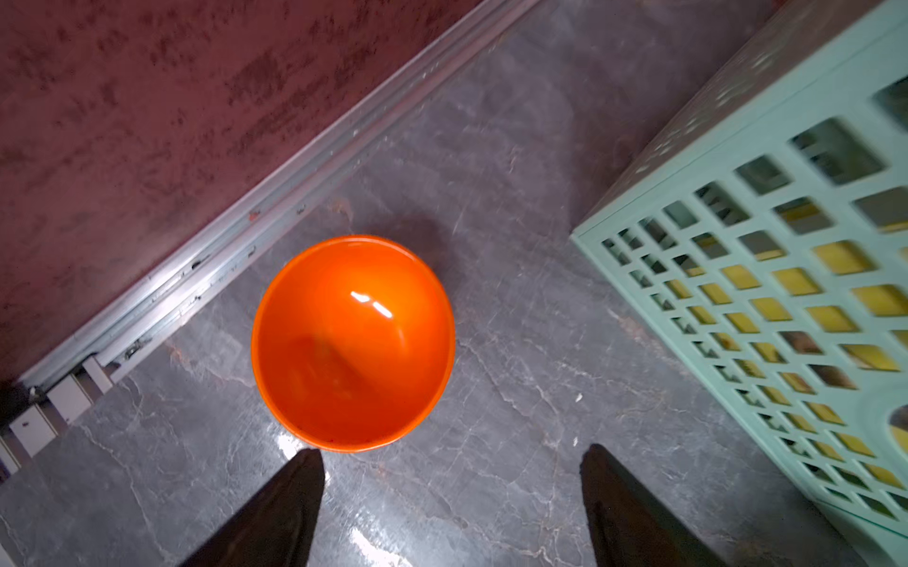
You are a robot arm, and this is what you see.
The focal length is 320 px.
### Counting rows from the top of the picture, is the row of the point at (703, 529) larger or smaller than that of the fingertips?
larger

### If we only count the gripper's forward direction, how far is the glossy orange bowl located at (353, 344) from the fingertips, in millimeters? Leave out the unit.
115

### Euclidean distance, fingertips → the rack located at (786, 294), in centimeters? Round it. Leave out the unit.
17

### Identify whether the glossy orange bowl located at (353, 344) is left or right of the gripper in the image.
left

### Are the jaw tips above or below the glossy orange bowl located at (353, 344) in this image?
below

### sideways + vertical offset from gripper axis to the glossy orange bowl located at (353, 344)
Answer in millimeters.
left by 67 / down by 47

